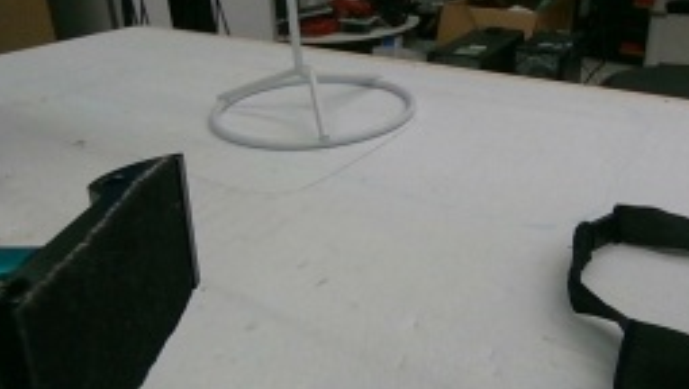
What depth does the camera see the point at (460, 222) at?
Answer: 26.0cm
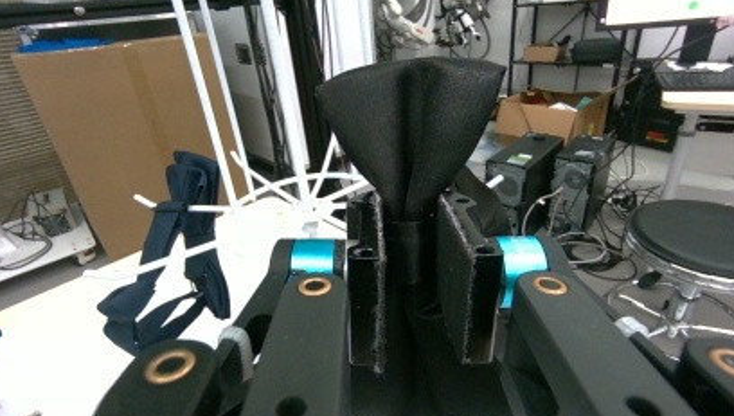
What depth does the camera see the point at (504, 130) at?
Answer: 257.6cm
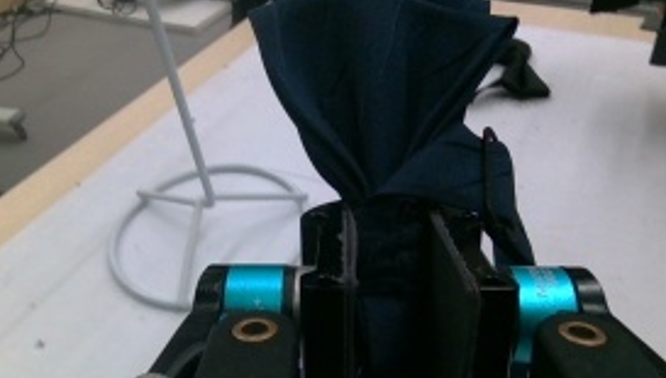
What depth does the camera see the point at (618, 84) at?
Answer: 48.3cm
